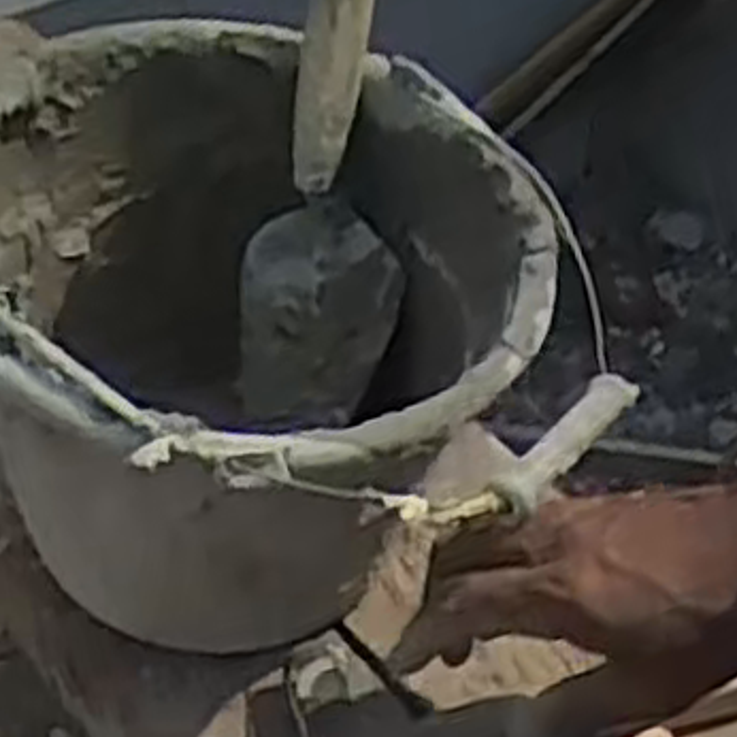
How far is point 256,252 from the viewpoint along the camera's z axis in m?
0.750

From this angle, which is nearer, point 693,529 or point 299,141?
point 693,529

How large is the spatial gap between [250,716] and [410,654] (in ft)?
0.406

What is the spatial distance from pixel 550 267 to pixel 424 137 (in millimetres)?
107

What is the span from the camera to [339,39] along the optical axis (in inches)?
26.59

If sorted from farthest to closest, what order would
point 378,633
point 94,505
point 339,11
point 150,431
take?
point 378,633 → point 339,11 → point 94,505 → point 150,431

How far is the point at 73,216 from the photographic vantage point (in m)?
0.758

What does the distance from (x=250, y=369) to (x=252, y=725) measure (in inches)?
6.99

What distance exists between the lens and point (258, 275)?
75.4 centimetres

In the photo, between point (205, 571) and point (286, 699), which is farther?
point (286, 699)

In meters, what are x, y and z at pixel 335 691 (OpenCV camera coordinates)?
(-0.015, 0.147, 0.675)

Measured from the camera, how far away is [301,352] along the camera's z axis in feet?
2.478

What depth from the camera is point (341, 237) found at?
0.746 metres

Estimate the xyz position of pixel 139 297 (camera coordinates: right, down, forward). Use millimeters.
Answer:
(-123, -38, 793)

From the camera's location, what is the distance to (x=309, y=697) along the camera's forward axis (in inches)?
26.48

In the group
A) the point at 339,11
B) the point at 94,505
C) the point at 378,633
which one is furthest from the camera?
the point at 378,633

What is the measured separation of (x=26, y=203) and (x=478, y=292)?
231mm

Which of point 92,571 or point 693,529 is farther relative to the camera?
point 92,571

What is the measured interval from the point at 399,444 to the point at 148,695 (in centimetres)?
23.0

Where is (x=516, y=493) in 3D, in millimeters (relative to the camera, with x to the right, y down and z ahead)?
(52, 44, 522)

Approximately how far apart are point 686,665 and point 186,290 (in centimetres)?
36.0

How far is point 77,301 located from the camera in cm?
77.7

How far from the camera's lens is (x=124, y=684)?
71.0 centimetres
